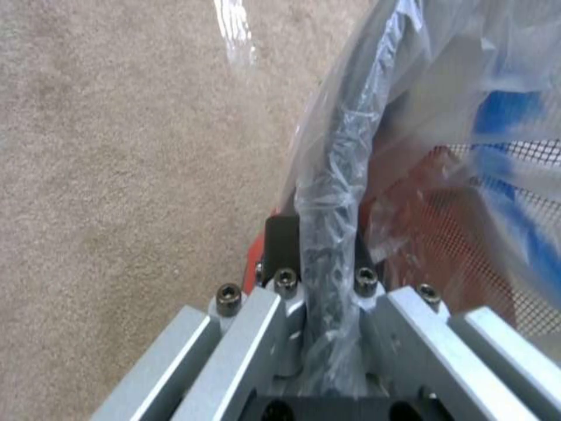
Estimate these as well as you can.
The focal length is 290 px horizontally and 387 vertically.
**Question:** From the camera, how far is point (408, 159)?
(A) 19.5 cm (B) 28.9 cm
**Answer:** (A)

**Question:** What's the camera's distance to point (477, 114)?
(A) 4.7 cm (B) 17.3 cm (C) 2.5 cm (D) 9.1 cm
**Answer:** (B)

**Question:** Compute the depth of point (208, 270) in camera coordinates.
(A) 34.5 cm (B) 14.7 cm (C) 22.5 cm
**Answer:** (A)

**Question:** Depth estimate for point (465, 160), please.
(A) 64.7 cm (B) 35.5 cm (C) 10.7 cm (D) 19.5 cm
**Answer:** (D)

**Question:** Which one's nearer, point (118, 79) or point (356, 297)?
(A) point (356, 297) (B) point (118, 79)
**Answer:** (A)

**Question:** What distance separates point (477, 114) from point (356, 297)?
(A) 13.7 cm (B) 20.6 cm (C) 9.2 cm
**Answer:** (A)

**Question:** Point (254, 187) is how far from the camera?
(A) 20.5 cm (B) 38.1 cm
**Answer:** (B)

